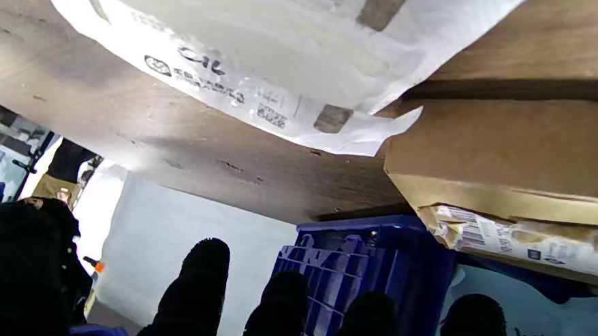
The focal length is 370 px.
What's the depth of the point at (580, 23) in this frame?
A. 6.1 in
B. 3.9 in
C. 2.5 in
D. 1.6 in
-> B
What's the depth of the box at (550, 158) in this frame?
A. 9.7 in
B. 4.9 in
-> B
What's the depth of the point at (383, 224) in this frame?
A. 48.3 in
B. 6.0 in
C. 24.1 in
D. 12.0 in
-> D
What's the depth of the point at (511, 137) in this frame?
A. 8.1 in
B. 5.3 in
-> B
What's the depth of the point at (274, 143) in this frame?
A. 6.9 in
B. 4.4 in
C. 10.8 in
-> C
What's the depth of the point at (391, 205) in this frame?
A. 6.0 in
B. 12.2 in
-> B
